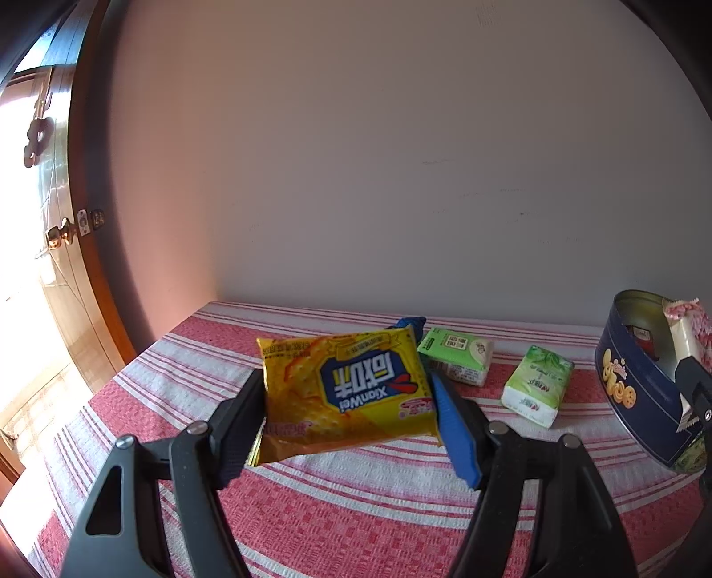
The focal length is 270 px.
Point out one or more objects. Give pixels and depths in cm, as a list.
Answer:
- red-and-white striped tablecloth (312, 511): 13.4 cm
- yellow cracker packet (347, 394): 9.9 cm
- green tissue pack (456, 358): 22.2 cm

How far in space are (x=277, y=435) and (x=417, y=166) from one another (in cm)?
29.5

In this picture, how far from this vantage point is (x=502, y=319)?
0.324m

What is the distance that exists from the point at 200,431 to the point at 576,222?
1.272 ft

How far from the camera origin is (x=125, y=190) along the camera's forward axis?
42.5 centimetres

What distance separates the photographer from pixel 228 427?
72 millimetres

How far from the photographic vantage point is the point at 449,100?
0.745ft

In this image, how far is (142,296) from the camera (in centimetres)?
56.2

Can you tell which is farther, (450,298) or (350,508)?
(450,298)

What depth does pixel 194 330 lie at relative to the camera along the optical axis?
0.351 m

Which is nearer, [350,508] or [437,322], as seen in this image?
[350,508]

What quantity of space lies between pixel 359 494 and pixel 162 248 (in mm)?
553

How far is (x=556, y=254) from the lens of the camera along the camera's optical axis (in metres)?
0.263

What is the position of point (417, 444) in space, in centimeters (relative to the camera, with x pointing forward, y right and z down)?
(17.7, 5.0, 10.3)

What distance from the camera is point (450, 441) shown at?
3.23 inches

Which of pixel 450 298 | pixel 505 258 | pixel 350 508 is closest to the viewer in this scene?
pixel 350 508

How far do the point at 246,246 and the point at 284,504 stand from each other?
1.164ft

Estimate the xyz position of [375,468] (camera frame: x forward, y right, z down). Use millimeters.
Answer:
(162, 18, 112)
